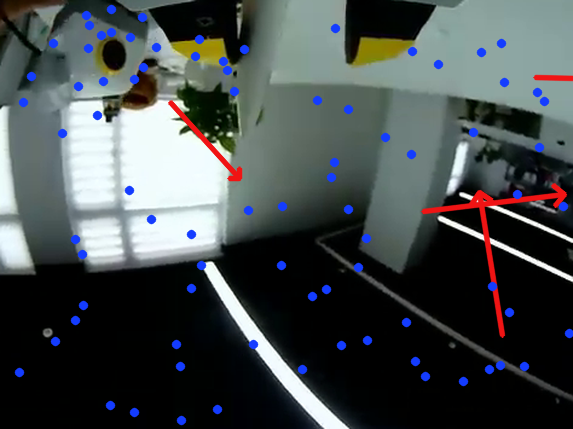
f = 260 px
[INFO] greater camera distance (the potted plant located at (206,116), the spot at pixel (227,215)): spot at pixel (227,215)
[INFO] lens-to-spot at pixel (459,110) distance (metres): 2.22
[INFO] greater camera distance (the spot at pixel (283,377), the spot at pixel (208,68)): spot at pixel (283,377)
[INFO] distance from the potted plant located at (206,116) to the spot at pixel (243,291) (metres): 2.22
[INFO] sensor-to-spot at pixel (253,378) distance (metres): 1.77
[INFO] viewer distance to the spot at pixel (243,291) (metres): 2.74
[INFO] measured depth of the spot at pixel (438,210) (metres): 2.80
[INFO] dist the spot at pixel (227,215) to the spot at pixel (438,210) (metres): 2.54
